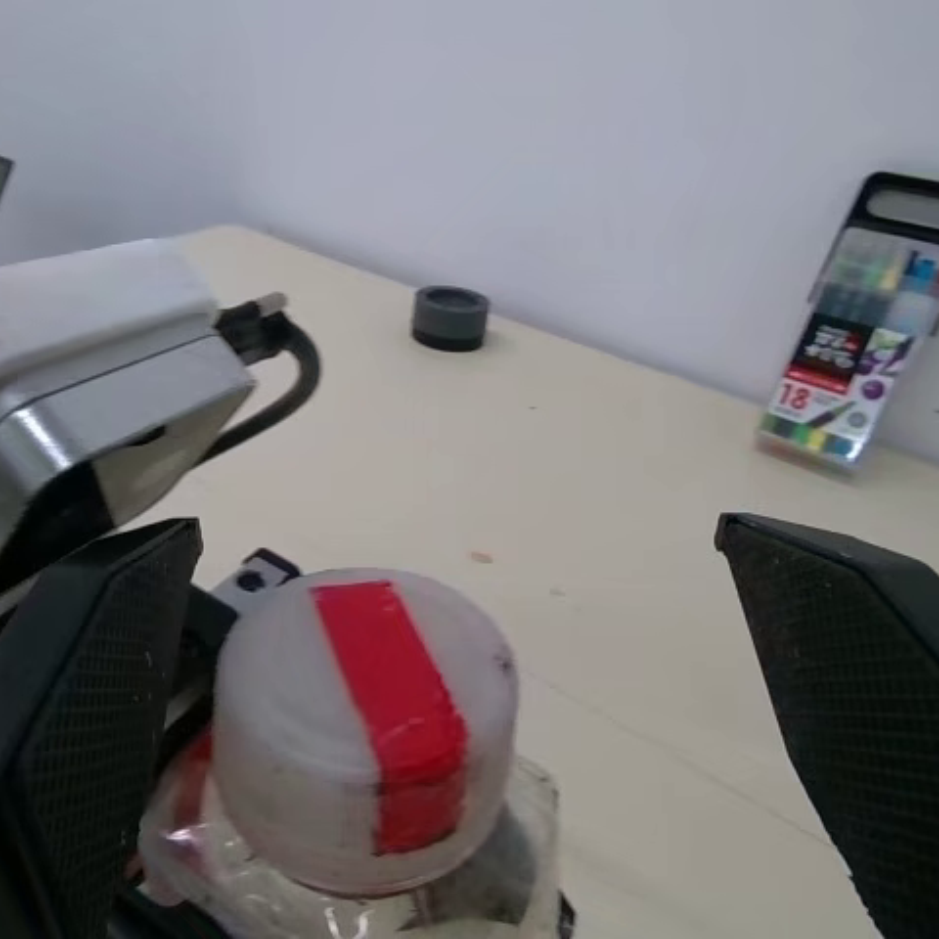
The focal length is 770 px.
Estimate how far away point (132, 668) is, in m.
0.08
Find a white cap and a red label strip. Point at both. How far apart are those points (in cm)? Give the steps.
White cap: at (368, 685), depth ~ 9.0 cm
Red label strip: at (417, 732), depth ~ 8.6 cm
Offset in the image plane ~ 0.7 cm
Depth offset = 9.0 - 8.6 = 0.4 cm
Distance = sqrt(offset in the image plane**2 + depth offset**2) = sqrt(0.7**2 + 0.4**2) = 0.8 cm
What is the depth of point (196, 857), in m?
0.11
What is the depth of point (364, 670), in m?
0.09
